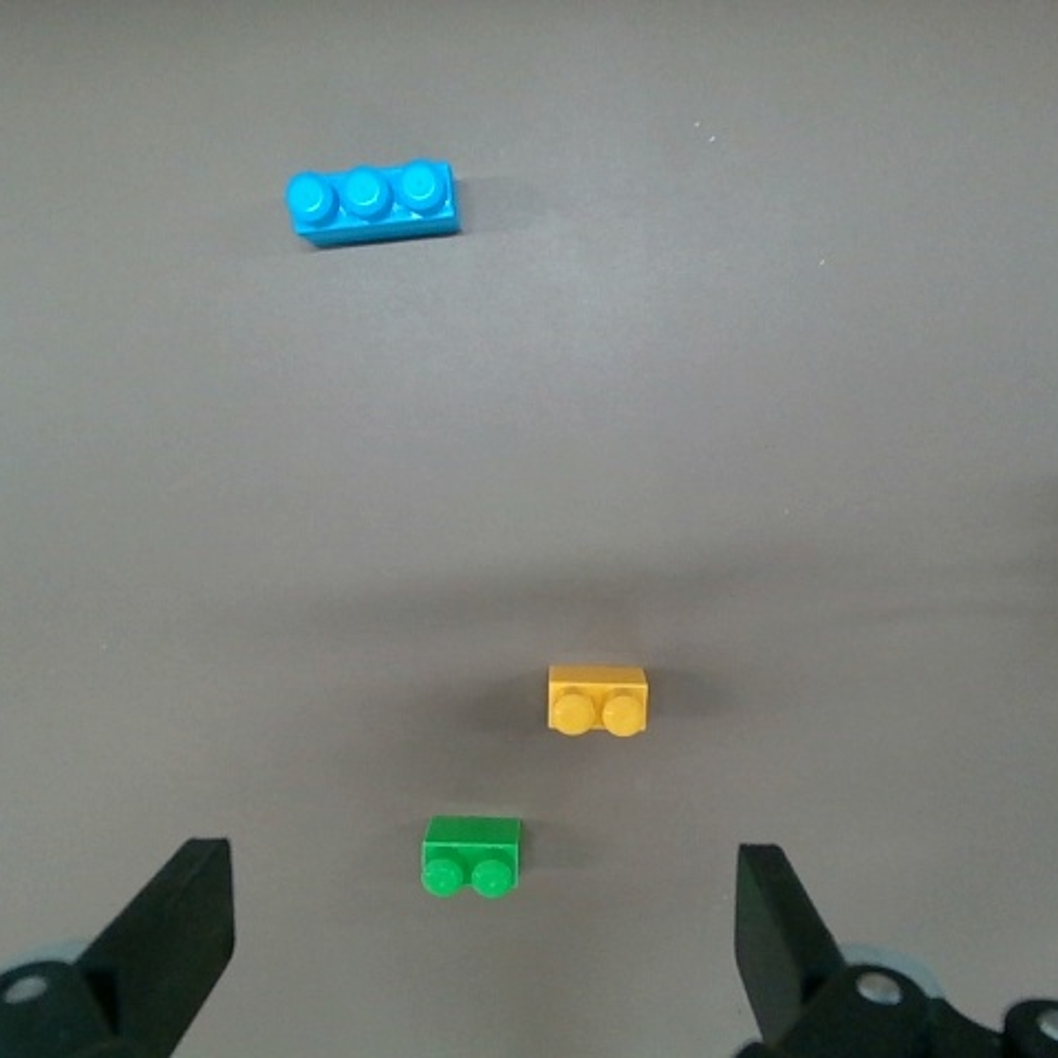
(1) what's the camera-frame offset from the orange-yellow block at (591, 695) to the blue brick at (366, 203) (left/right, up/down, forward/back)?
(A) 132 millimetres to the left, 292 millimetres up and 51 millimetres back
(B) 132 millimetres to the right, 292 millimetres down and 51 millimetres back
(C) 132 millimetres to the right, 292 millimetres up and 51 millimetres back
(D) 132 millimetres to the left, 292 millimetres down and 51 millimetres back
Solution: A
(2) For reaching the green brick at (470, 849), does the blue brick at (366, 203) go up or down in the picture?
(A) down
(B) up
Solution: A
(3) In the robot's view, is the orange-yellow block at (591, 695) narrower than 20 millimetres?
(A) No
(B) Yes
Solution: A
